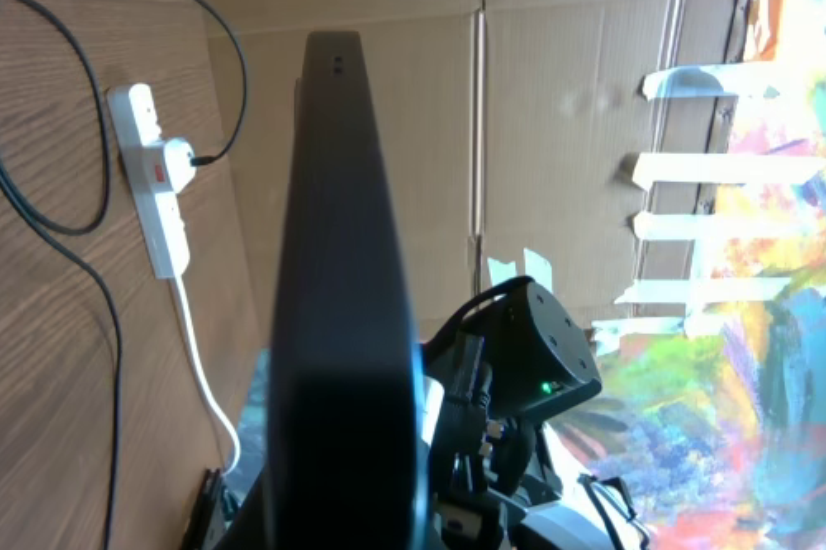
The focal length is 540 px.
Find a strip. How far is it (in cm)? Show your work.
Location: (727, 169)
Endpoints: (633, 172), (816, 172)
Apparent size = 816 - 633 = 183 px
Physical size ~ 32.7 cm
Depth = focal length * physical size / apparent size = 540 * 32.7 / 183 = 96.5 cm
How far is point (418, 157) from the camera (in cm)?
95.3
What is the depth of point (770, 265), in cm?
102.4
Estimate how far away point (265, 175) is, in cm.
97.4
